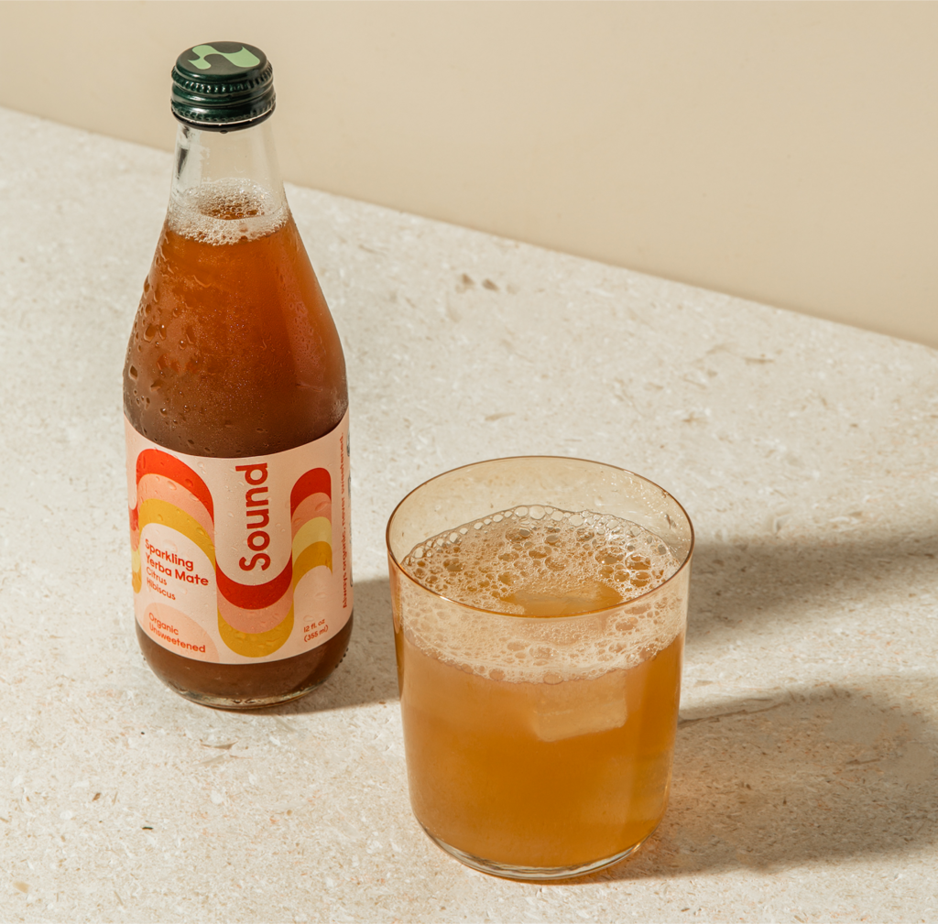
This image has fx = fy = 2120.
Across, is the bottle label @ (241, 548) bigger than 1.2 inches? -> yes
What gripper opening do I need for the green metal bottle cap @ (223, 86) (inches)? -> 1.1 inches
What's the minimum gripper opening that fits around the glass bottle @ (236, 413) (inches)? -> 2.5 inches
